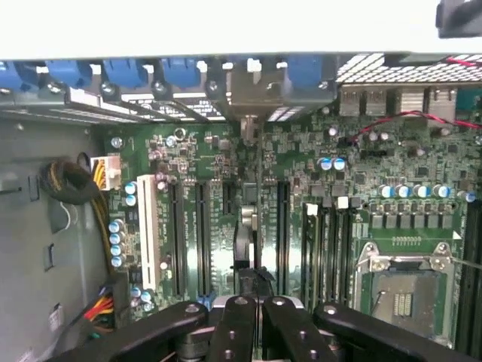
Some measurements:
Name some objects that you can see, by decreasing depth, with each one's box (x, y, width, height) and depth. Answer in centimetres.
black RAM slot: [456, 201, 26, 158], 23.6 cm
black RAM slot: [196, 183, 16, 113], 23.3 cm
blue plastic clip: [197, 292, 19, 19], 23.2 cm
black RAM slot: [169, 185, 18, 111], 23.1 cm
black RAM slot: [325, 207, 14, 95], 23.0 cm
black RAM slot: [338, 209, 15, 96], 22.6 cm
black RAM slot: [301, 204, 24, 108], 22.5 cm
black RAM slot: [222, 182, 14, 33], 22.4 cm
green motherboard: [105, 112, 377, 233], 22.0 cm
black RAM slot: [276, 182, 14, 113], 21.9 cm
white PCI slot: [136, 175, 24, 116], 21.8 cm
black cable bundle: [39, 161, 61, 44], 17.3 cm
blue plastic clip: [45, 60, 48, 28], 10.2 cm
blue plastic clip: [0, 61, 39, 31], 10.2 cm
blue plastic clip: [103, 58, 45, 30], 10.1 cm
blue plastic clip: [287, 55, 35, 33], 10.0 cm
blue plastic clip: [160, 57, 40, 31], 9.9 cm

